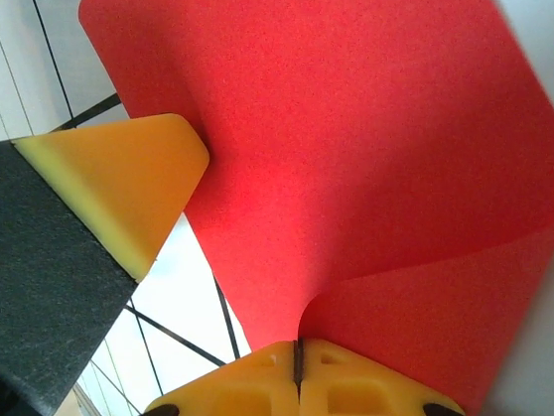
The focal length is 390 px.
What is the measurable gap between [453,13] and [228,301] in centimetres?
9.7

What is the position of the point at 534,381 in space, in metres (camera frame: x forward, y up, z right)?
(0.057, -0.026, 0.039)

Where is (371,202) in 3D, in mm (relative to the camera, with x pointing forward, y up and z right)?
(70, 1, 17)

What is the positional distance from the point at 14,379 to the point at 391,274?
7.5 cm

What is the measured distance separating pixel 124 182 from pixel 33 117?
8.27 inches

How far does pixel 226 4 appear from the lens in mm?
83

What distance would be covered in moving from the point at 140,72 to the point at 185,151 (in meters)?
0.039

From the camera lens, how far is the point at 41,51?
193 millimetres

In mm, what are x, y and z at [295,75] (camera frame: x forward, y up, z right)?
(74, 25, 4)

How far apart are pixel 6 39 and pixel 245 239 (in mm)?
229

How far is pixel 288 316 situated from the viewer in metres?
0.099

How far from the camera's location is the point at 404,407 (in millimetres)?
60

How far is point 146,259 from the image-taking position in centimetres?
8.2

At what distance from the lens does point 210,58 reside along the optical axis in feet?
0.303

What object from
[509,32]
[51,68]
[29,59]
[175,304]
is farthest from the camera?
[29,59]

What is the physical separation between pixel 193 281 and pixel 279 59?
9.0cm

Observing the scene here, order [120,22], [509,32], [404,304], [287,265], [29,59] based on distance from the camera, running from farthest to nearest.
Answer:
[29,59] > [120,22] > [287,265] > [404,304] > [509,32]

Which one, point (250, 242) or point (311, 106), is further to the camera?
point (250, 242)

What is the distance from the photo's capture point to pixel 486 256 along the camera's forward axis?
5.6 centimetres

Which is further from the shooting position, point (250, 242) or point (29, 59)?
point (29, 59)

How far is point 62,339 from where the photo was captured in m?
0.077

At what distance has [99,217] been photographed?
3.05 inches

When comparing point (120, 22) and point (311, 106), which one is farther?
point (120, 22)
